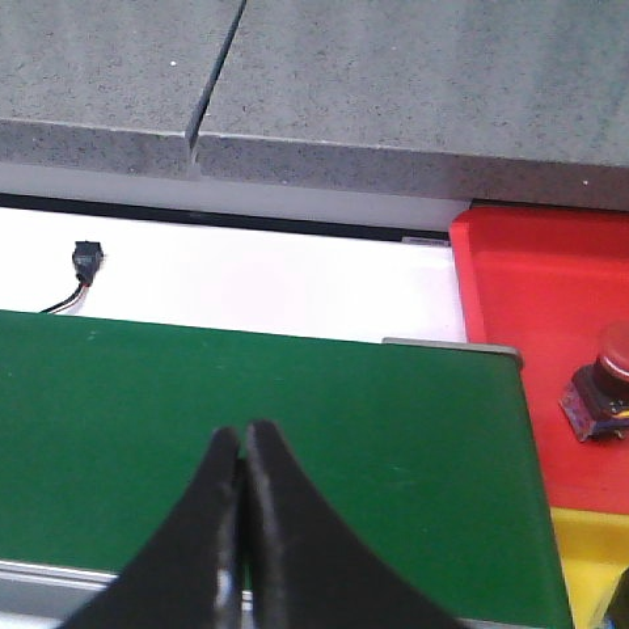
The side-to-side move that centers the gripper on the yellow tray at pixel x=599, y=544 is 191 mm to the right.
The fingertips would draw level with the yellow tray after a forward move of 187 mm.
